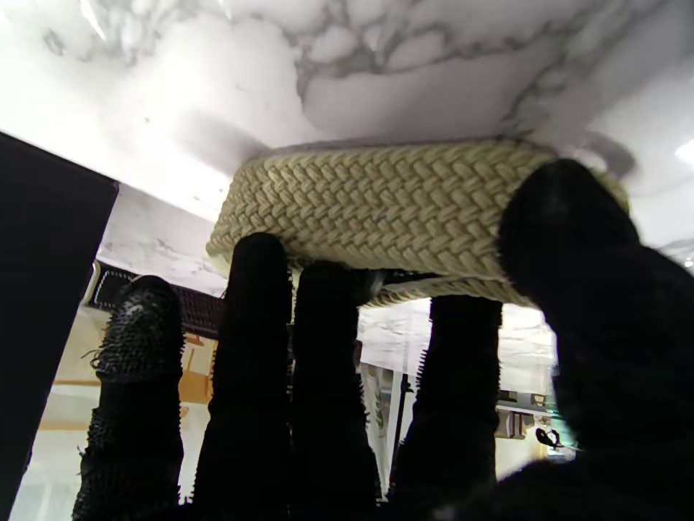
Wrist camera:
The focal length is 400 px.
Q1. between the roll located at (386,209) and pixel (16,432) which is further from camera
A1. Probably pixel (16,432).

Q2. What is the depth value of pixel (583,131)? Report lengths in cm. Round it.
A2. The depth is 10 centimetres.

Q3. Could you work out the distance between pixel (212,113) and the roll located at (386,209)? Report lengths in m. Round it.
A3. Roughly 0.06 metres in a straight line.

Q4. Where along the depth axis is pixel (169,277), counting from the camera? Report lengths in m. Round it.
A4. Close to 0.33 metres.

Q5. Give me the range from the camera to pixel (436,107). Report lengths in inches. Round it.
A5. It's about 4 inches away.

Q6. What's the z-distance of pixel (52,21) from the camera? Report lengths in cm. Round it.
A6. About 9 centimetres.

